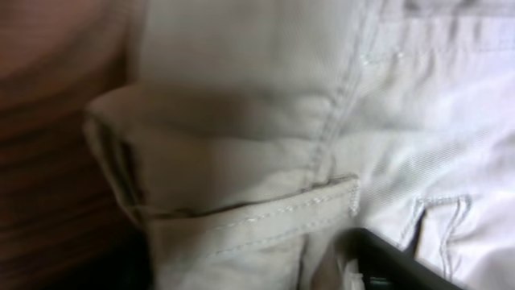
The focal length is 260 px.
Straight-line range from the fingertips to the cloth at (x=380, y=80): 3.4 in.
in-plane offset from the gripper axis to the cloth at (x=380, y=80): Right by 2.2 in, up by 1.8 in.
